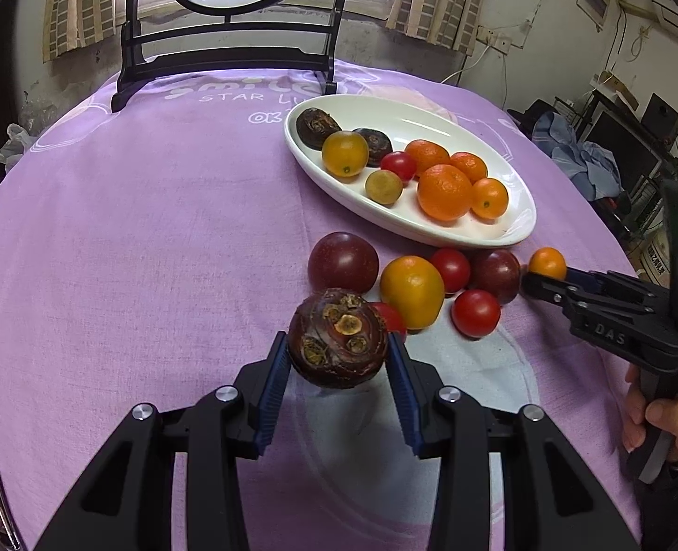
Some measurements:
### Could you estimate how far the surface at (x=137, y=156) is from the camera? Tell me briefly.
The surface at (x=137, y=156) has a depth from the camera of 21.4cm.

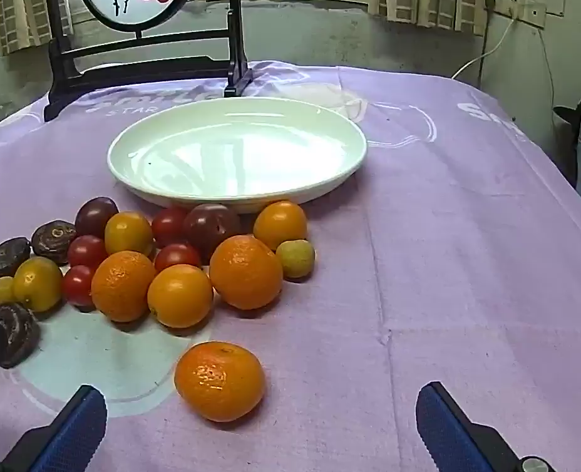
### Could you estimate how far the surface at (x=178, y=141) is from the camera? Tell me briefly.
The surface at (x=178, y=141) has a depth from the camera of 42.1cm.

